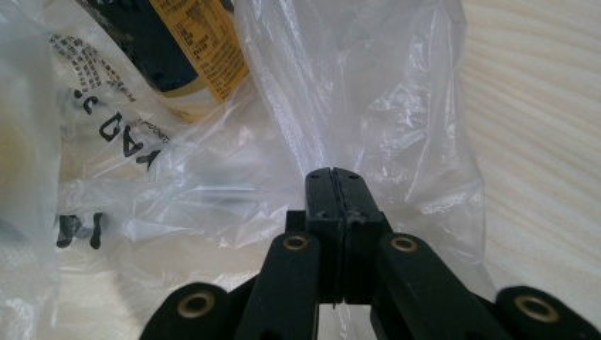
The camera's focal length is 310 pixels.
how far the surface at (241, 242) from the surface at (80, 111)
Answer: Around 12.6 cm.
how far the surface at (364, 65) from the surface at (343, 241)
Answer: Around 11.1 cm.
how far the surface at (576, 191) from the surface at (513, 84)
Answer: Around 5.6 cm.
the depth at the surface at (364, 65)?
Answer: Around 15.9 cm.
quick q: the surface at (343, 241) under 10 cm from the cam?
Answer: yes
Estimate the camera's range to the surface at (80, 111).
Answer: Its depth is about 17.4 cm.
